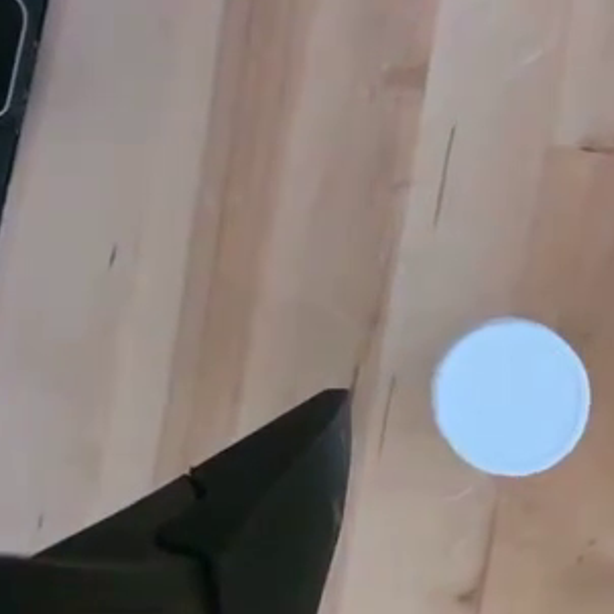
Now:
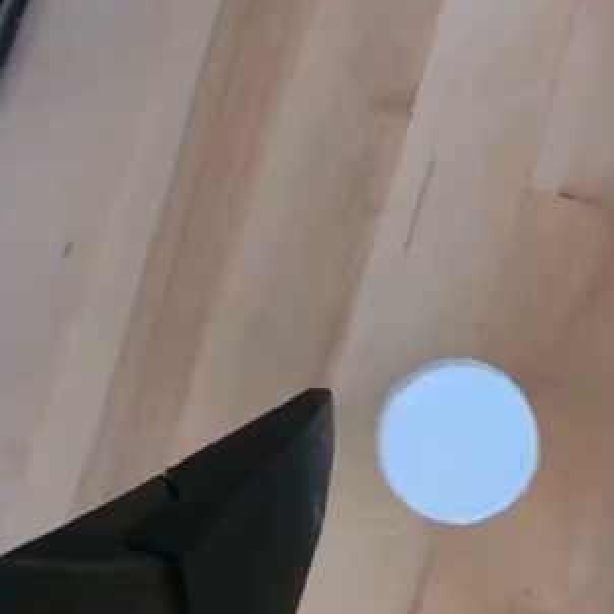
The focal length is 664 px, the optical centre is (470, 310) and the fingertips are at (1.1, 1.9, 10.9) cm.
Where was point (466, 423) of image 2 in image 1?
[518, 376]
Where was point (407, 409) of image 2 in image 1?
[458, 371]
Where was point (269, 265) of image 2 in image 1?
[305, 251]
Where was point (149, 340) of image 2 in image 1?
[199, 336]
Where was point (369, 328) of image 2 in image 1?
[408, 300]
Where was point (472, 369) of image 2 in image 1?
[517, 326]
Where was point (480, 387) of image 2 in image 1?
[526, 342]
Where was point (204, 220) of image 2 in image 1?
[237, 216]
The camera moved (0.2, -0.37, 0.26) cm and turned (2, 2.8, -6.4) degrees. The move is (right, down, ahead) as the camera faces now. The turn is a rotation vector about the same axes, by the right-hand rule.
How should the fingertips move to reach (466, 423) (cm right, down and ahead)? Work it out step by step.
In image 1: (518, 376)
Lens distortion: small, but the parallax is too slight for a reliable depth
Depth ≈ 14.8 cm
Right of the camera = (x − centre x) × depth ÷ focal length = (466 − 470) × 14.8 ÷ 664 = -0.1 cm
Down from the camera = (y − centre y) × depth ÷ focal length = (423 − 310) × 14.8 ÷ 664 = 2.5 cm
From the fingertips = (right, down, depth) − fingertips = (-0.1, 2.5, 14.8) − (1.1, 1.9, 10.9) = (-1.2, 0.6, 3.9) cm
If I closed now, would that point be between the fingertips? no
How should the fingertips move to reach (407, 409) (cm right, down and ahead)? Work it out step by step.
In image 1: (458, 371)
Lens distortion: small
Corrected for the turn = (458, 371) rotated by (-2, -2.8, 6.4) degrees = (417, 391)
Parallax in y = 391 − 409 = -18 px
Pixels from centre = 391 − 310 = 81 px
Depth = (focal length × move down − pixels from centre × move ahead) ÷ parallax = (664 × (-0.37) − 81 × 0.26) ÷ (-18) = (-245.68 − 21.06) ÷ (-18) = -266.74 ÷ (-18) = 14.8 cm
Right of the camera = (x − centre x) × depth ÷ focal length = (407 − 470) × 14.8 ÷ 664 = -1.4 cm
Down from the camera = (y − centre y) × depth ÷ focal length = (409 − 310) × 14.8 ÷ 664 = 2.2 cm
From the fingertips = (right, down, depth) − fingertips = (-1.4, 2.2, 14.8) − (1.1, 1.9, 10.9) = (-2.5, 0.3, 3.9) cm
If I closed now, would that point be between the fingertips? no
